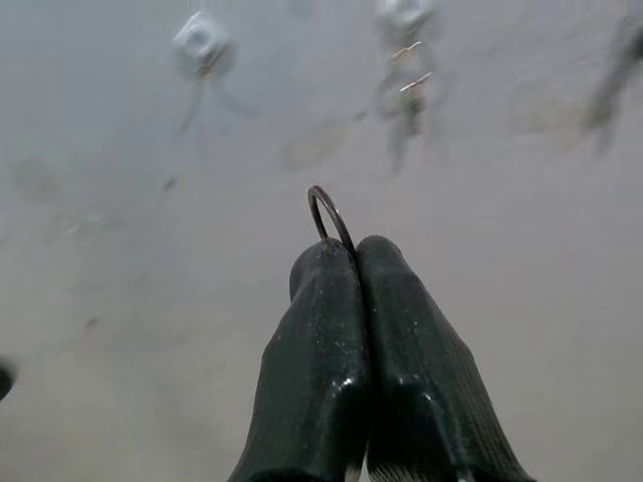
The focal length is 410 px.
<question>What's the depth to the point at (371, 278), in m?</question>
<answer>Roughly 0.078 metres.</answer>
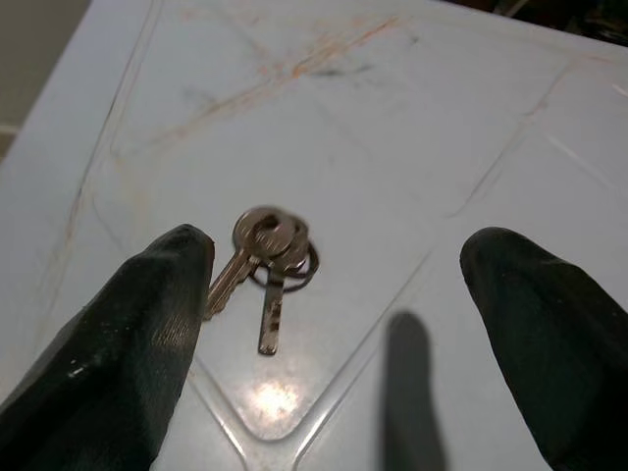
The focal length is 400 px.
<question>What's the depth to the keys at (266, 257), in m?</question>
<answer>Roughly 0.133 metres.</answer>
